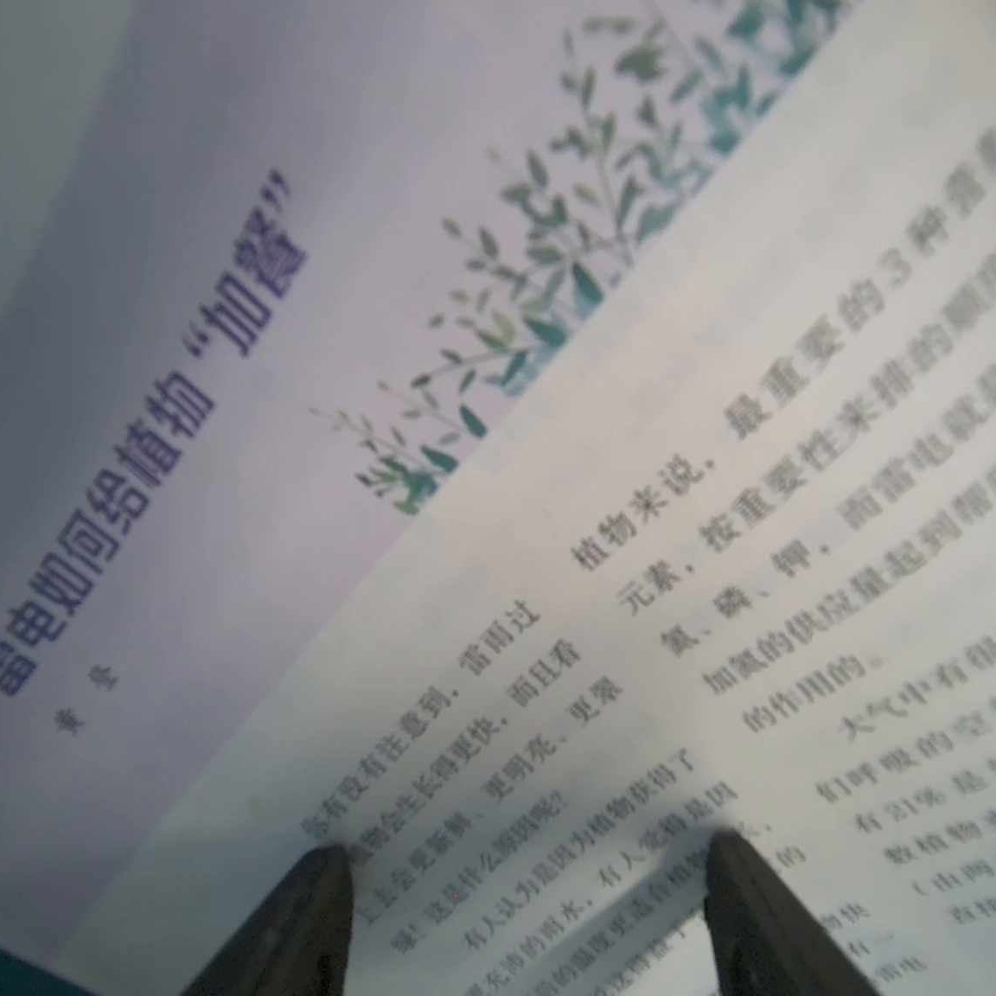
Q: gripper has to go left to reach the book at (821, 533)? Write 1 for yes and 0 for no.
A: 0
Q: lateral offset of the exposed inner page at (873, 572) from the gripper fingers? Answer in a sentence.
A: Compared with the fingertips, the exposed inner page at (873, 572) sits off to the side by 4.3 cm right.
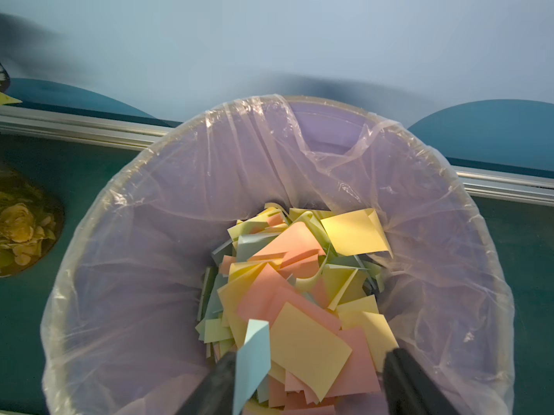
Q: lateral offset of the yellow sticky note at (308, 350) from the gripper fingers? Answer in a sentence.
A: Compared with the fingertips, the yellow sticky note at (308, 350) sits off to the side by 0.2 cm left.
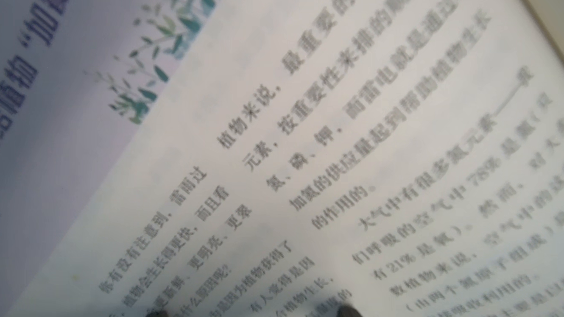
Q: lateral offset of the exposed inner page at (371, 155) from the gripper fingers? Answer in a sentence.
A: Compared with the fingertips, the exposed inner page at (371, 155) sits off to the side by 3.0 cm right.
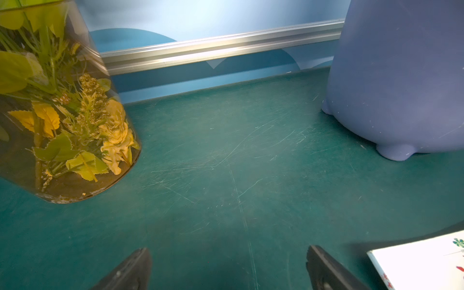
Q: lateral offset of the book at (406, 272) from the gripper fingers? Answer in a sentence.
A: Compared with the fingertips, the book at (406, 272) sits off to the side by 14.2 cm right.
